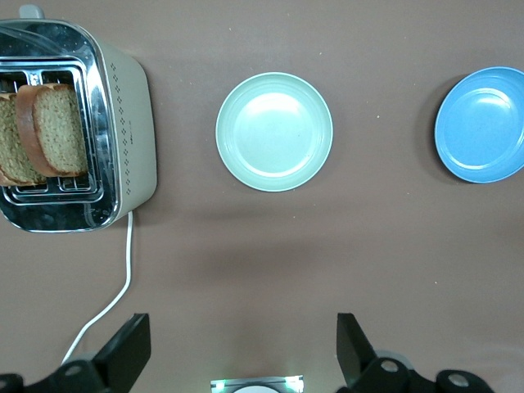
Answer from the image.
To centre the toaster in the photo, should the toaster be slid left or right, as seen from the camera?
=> right
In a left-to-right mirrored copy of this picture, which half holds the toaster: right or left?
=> right
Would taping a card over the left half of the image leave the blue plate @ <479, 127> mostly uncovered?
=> yes
